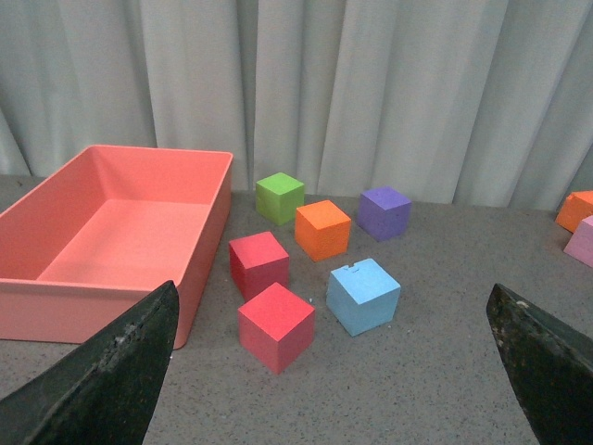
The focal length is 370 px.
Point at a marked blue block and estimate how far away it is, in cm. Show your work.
Location: (363, 292)
Endpoints: (330, 309), (396, 280)
Apparent span = √((396 - 330)² + (309 - 280)²) = 72 px
Real span ≈ 8.9 cm
Distance = focal length × real span / apparent span = 370 × 8.9 / 72 = 45.7 cm
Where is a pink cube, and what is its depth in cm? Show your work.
Location: (276, 322)
Endpoints: (250, 299), (302, 351)
Apparent span = √((302 - 250)² + (351 - 299)²) = 74 px
Real span ≈ 8.1 cm
Distance = focal length × real span / apparent span = 370 × 8.1 / 74 = 40.5 cm
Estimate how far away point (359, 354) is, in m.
0.419
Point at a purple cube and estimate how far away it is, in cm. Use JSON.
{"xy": [384, 209], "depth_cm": 57.5}
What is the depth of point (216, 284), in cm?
50.3
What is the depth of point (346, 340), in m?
0.434
